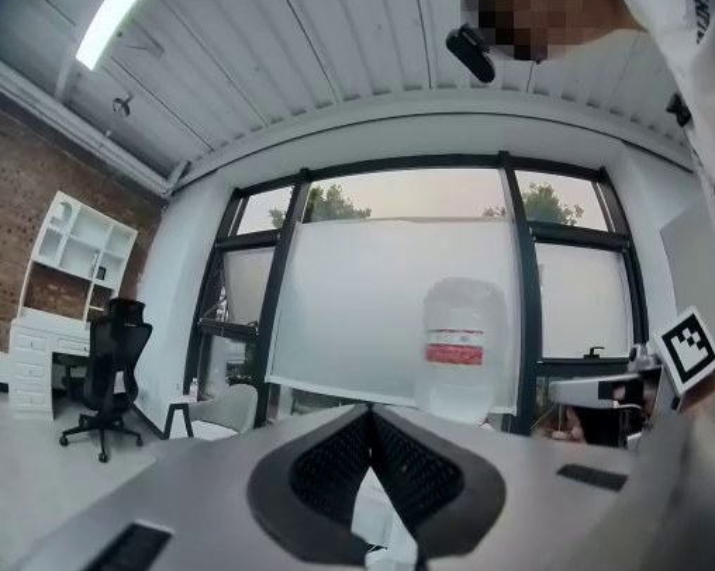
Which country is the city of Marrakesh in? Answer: Marrakesh is in Morocco.
What's the camera's distance to the bottle at (x=455, y=350), in centimeters? Answer: 55
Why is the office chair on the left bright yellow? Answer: The office chair on the left is actually black, not yellow.
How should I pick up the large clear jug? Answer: Grip it gently but firmly around its body and keep it upright, since its thin walls may flex and it could be heavy if full.
What depth does the camera see the spot at pixel (x=185, y=293) at, in centimeters? Answer: 166
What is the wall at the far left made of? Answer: Brick
